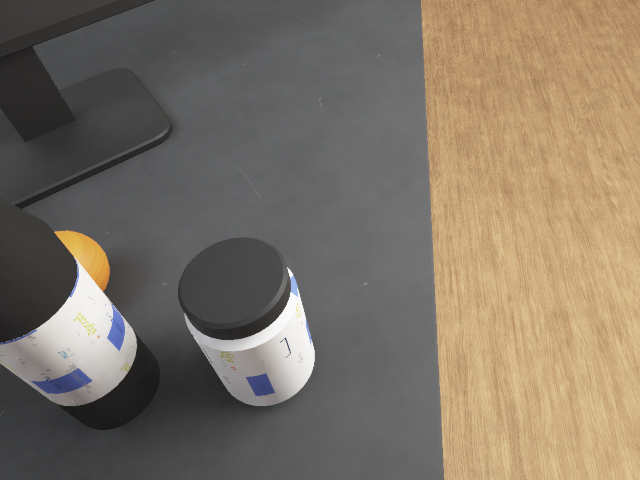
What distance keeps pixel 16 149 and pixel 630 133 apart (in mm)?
1664

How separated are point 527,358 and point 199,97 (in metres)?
0.932

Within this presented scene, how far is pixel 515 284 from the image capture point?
1247 mm

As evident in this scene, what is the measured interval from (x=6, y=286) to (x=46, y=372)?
64mm

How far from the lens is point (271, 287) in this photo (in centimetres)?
25.0

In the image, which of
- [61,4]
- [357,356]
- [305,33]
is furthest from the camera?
[305,33]

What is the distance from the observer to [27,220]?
22.6cm

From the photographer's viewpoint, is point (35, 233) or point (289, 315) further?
point (289, 315)

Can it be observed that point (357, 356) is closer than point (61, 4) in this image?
Yes

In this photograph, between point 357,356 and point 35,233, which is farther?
point 357,356

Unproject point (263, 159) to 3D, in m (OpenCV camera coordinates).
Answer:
(-0.053, -0.076, 0.469)

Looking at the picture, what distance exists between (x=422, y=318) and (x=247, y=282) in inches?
5.59

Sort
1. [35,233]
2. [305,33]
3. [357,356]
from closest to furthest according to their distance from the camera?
[35,233] → [357,356] → [305,33]

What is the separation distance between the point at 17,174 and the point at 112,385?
300mm

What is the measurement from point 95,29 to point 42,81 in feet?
0.806

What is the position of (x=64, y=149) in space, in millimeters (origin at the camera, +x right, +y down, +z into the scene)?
(-258, -91, 500)

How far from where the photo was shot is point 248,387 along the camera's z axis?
0.287 m

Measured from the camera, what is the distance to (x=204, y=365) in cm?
33.8

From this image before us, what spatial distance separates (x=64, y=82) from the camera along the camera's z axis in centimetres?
60.6

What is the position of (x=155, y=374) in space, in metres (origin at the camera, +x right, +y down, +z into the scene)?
(-0.109, 0.089, 0.329)

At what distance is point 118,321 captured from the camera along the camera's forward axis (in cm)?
28.8

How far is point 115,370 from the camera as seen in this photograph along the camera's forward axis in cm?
28.5

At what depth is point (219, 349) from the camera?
254 millimetres
